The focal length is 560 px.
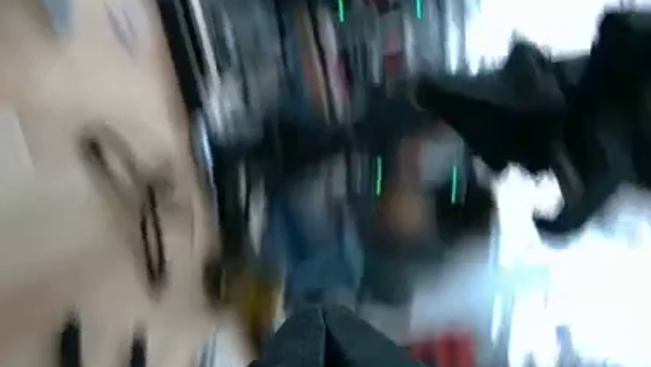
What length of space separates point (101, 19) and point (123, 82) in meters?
0.055

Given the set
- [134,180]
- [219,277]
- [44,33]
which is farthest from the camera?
[219,277]

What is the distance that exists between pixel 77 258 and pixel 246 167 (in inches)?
13.31

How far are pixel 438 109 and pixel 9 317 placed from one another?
0.910 ft

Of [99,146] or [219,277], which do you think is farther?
[219,277]

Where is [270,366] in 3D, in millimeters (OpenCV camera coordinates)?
(-7, 25, 74)

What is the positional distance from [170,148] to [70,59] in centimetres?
17.4

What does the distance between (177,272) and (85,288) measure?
16.3cm

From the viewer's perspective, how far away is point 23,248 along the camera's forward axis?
31.3 centimetres

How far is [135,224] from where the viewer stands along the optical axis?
0.463 metres

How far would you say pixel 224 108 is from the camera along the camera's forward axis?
72.6 cm

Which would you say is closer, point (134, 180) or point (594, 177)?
point (594, 177)

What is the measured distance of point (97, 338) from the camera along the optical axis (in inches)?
14.48

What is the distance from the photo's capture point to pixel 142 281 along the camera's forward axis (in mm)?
454

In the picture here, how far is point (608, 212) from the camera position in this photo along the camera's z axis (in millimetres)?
306

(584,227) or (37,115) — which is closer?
(584,227)

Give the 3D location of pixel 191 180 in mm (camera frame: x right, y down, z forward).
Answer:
(-151, -3, 621)

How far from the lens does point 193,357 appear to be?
523 millimetres

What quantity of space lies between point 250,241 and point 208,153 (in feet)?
0.398

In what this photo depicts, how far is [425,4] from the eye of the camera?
2.228 metres

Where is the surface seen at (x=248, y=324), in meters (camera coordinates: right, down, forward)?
(-0.099, 0.181, 0.702)

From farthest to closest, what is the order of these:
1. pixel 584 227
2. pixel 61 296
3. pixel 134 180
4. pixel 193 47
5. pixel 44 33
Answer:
pixel 193 47, pixel 134 180, pixel 44 33, pixel 61 296, pixel 584 227

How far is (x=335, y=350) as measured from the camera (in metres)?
0.085
